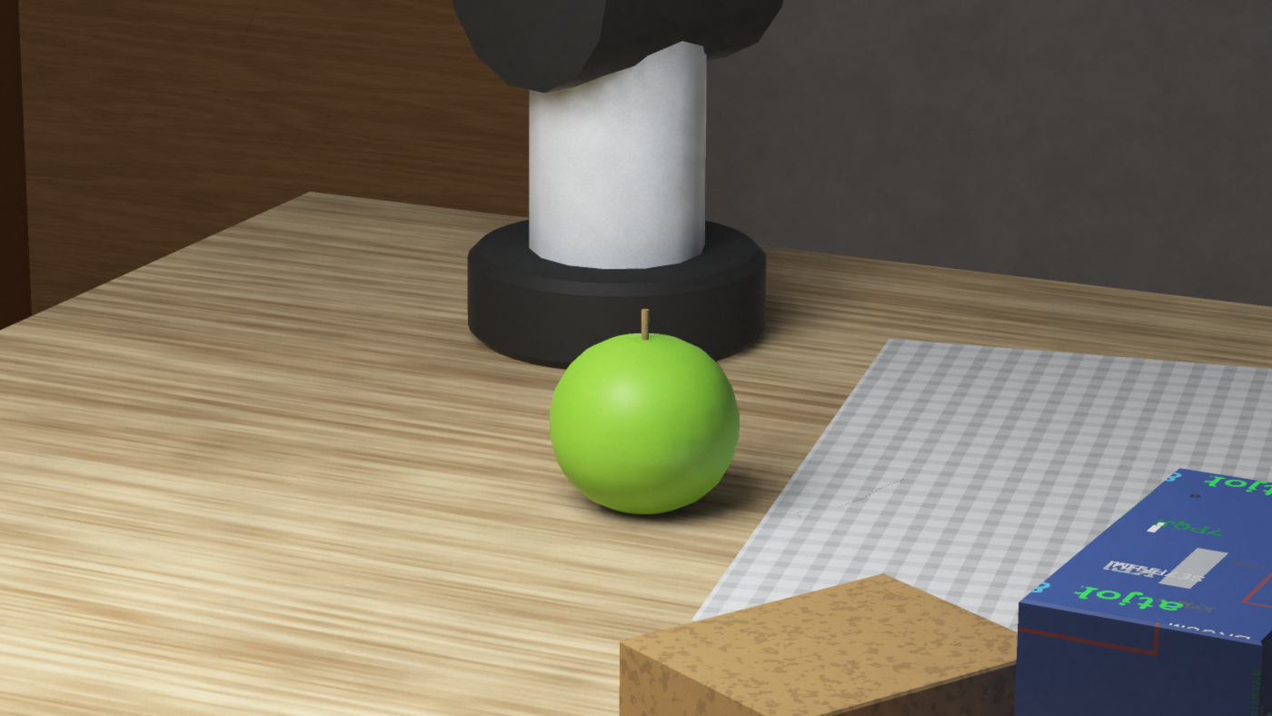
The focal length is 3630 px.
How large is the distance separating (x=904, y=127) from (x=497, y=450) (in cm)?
234.6

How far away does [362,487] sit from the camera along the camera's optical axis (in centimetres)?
124.0

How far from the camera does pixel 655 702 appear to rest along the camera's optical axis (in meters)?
1.005

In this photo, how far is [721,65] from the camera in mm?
3587

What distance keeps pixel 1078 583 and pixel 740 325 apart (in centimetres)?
45.5

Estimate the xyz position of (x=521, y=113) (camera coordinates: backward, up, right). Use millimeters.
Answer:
(-2405, 162, -76)

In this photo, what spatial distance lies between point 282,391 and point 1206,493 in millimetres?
441

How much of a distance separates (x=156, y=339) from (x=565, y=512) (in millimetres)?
260

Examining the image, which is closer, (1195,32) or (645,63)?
(645,63)

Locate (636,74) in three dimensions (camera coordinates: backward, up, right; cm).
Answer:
(-136.0, 10.7, 0.0)

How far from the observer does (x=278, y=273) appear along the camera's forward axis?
1.505 m

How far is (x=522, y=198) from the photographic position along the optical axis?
2.421 meters

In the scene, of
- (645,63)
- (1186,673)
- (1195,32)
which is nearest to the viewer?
(1186,673)

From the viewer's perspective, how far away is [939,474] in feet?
4.122

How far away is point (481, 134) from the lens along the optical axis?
242.1 centimetres

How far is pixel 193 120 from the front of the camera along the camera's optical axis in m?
2.512

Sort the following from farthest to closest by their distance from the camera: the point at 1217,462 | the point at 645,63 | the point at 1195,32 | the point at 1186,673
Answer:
the point at 1195,32, the point at 645,63, the point at 1217,462, the point at 1186,673

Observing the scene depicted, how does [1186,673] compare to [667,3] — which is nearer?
[1186,673]

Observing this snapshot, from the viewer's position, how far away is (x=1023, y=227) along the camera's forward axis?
11.844 feet

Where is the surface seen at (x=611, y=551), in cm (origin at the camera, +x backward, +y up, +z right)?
(-118.0, -6.3, -0.8)

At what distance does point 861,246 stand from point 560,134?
226.8cm

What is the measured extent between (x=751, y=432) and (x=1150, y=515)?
1.055 ft

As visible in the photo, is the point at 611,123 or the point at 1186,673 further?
the point at 611,123
